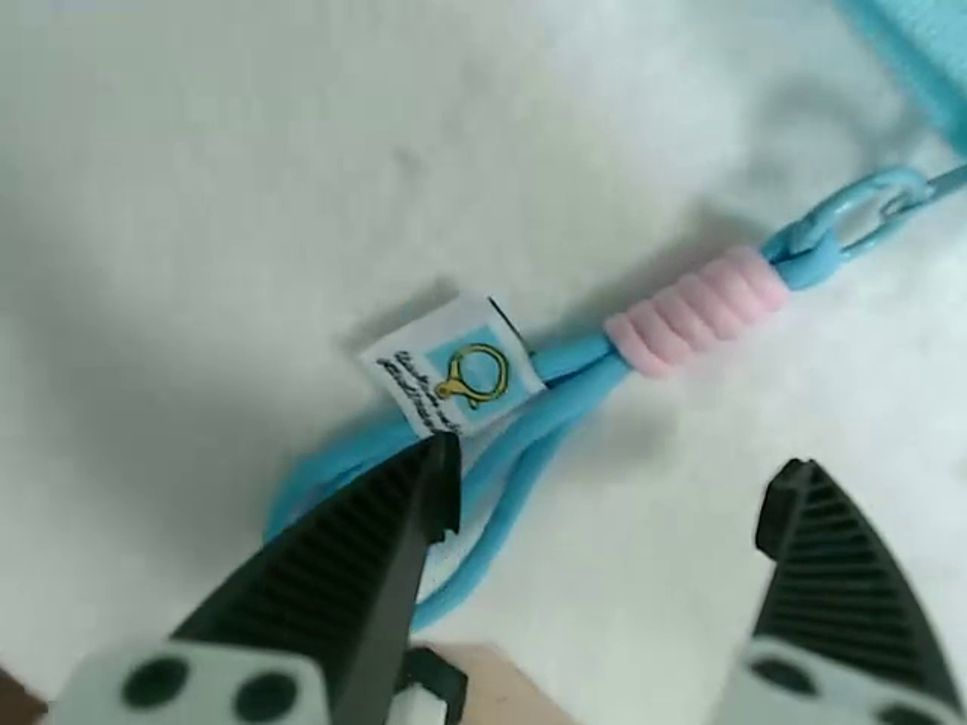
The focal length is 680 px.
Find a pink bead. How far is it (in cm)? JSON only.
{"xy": [695, 310], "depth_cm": 14.1}
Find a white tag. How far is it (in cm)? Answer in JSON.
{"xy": [454, 369], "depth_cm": 15.4}
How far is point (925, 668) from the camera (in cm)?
7.9
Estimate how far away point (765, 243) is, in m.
0.139
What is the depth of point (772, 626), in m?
0.085
